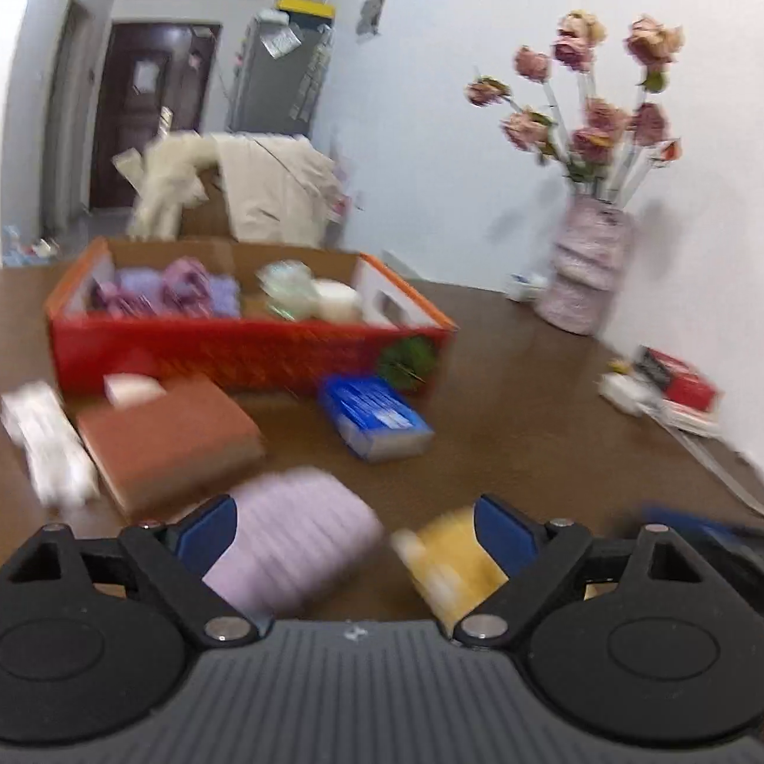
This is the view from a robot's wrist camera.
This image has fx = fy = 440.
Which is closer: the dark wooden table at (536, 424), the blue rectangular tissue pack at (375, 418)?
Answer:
blue rectangular tissue pack
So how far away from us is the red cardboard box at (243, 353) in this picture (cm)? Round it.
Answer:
31
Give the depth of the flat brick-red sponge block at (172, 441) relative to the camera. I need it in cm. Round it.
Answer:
23
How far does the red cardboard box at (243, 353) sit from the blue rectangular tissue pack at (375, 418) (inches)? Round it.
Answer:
4
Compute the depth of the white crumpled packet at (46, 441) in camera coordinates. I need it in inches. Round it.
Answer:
8
